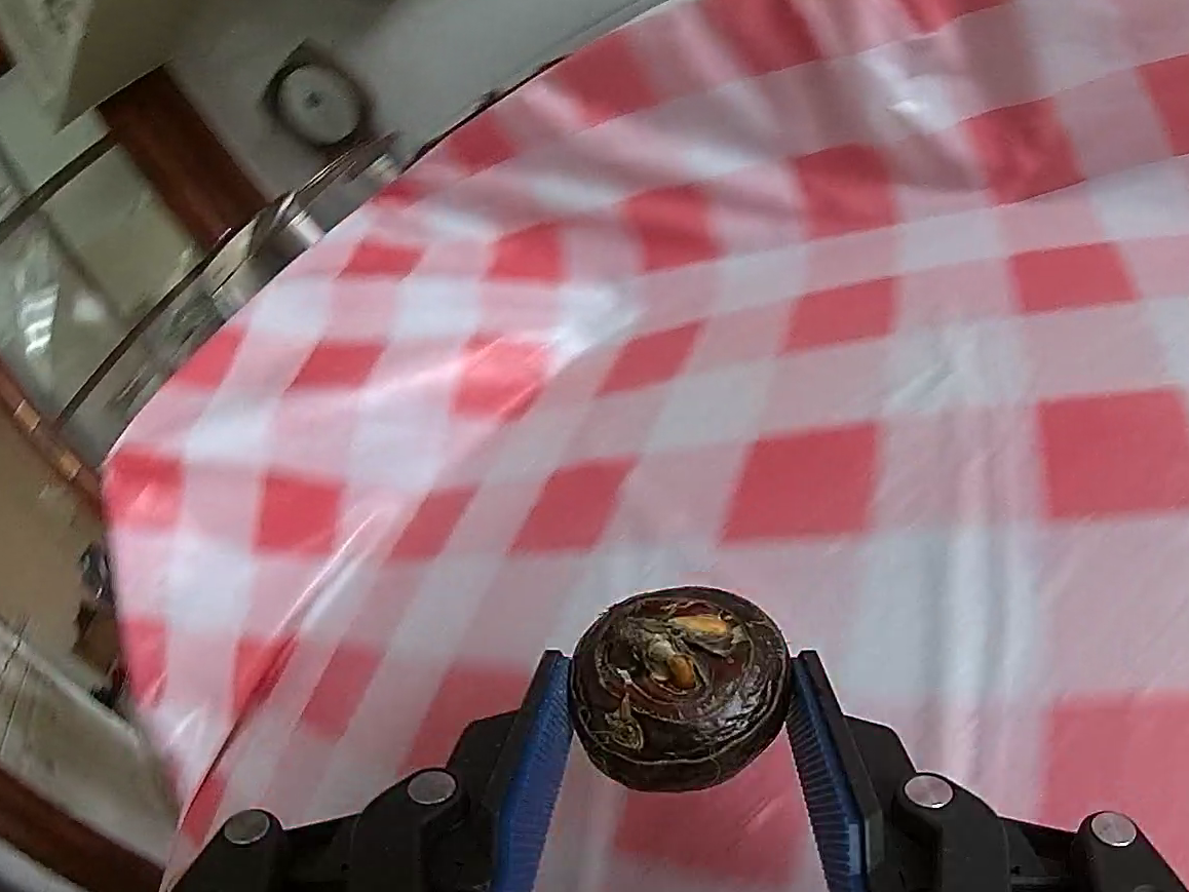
**Question:** Quick check: the dark wrinkled fruit wider than 100 mm? Answer yes or no.
**Answer:** No.

**Question:** Give me the range from the camera to the dark wrinkled fruit. (Unit: mm) Tell me briefly.
**Answer:** Its depth is about 103 mm.

**Question:** In this picture, how far from the camera is the cloth? (Unit: mm) Tell me briefly.
**Answer:** Maybe 243 mm.

